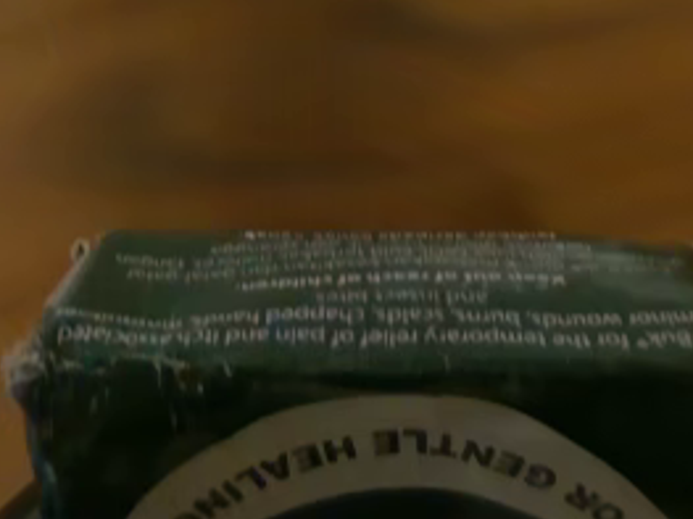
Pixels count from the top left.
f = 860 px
Pick the farther one: the spot at x=549, y=35 or the spot at x=517, y=449.

spot at x=549, y=35

Tell me the distance from the camera to the spot at x=507, y=383. I need it in millimetres.

66

Quick check: how far is the spot at x=607, y=449 from the spot at x=325, y=378? I need it in millimetres.

23

What's the distance from my viewpoint to the spot at x=156, y=472? I need it in millimetres.

68

Say how far the spot at x=549, y=35 is from the spot at x=507, y=383. I need it in millimetres.

183

In three-dimensional space, how far apart are the spot at x=156, y=472 and the spot at x=515, y=354? I need it in millimetres.

29

